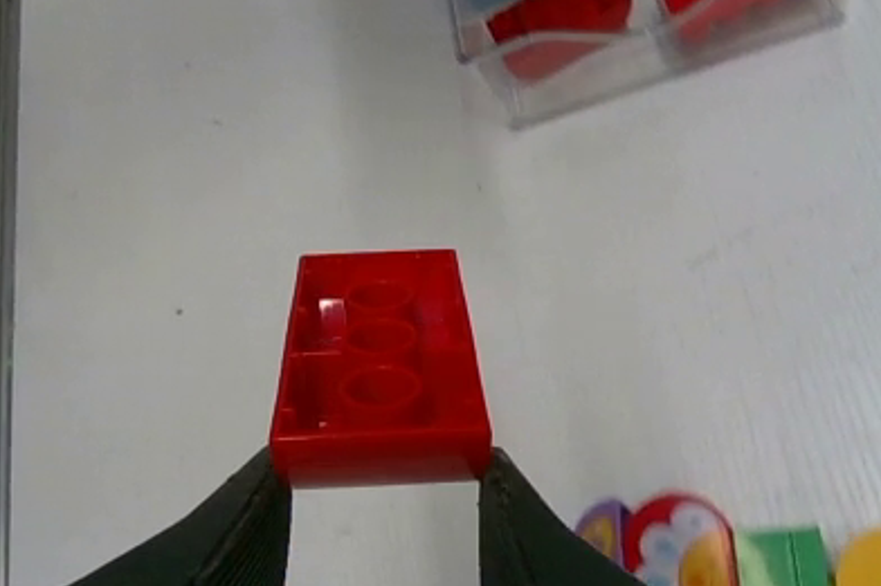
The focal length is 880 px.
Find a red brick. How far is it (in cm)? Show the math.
Pixel: (378, 369)
Endpoints: (282, 372), (478, 363)
Size in pixels = √((478 − 282)² + (372 − 363)²) = 196 px
Real size ≈ 3.2 cm
Distance from the camera = focal length × real size ÷ size in pixels = 880 × 3.2 ÷ 196 = 14.4 cm
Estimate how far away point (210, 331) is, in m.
0.463
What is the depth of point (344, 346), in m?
0.147
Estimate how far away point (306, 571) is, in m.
0.403
